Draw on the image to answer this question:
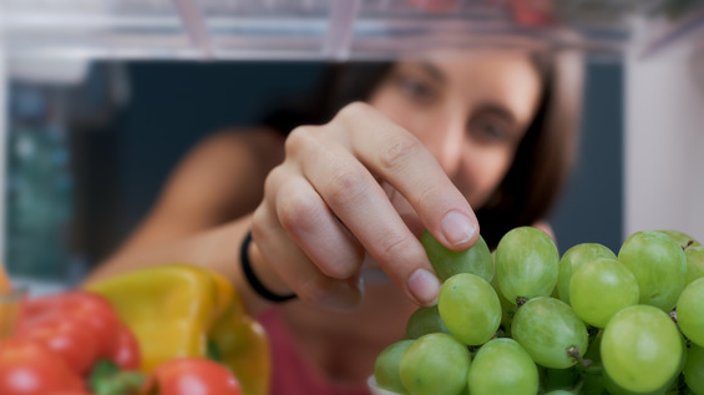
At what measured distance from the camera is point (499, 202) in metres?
0.56

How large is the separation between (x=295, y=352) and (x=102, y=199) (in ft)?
1.19

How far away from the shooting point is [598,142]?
3.28 ft

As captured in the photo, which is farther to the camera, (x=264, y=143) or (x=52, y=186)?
(x=52, y=186)

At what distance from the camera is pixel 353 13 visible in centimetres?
70

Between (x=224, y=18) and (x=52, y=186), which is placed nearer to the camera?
(x=224, y=18)

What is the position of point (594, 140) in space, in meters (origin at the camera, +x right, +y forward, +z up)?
(0.34, 1.01, 0.08)

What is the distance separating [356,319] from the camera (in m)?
0.80

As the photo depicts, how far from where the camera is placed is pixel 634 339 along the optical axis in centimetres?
31

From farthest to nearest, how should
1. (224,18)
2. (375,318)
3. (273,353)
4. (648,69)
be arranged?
(273,353)
(648,69)
(224,18)
(375,318)

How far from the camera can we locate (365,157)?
470mm

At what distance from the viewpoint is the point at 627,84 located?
95 centimetres

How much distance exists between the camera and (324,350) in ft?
3.41

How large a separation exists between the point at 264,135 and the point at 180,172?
21 cm

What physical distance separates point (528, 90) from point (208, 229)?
1.33 ft

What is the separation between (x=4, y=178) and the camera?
0.94m

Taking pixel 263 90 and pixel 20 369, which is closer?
pixel 20 369

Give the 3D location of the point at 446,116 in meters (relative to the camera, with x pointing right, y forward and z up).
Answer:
(0.09, 0.67, 0.08)

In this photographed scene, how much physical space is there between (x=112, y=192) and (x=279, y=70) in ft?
0.94

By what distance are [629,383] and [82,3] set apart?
2.17 feet

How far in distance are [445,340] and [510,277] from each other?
5 centimetres

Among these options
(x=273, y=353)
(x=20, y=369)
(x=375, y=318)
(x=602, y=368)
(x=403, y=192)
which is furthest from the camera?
(x=273, y=353)

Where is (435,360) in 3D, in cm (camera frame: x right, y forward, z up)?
(4, 34, -8)
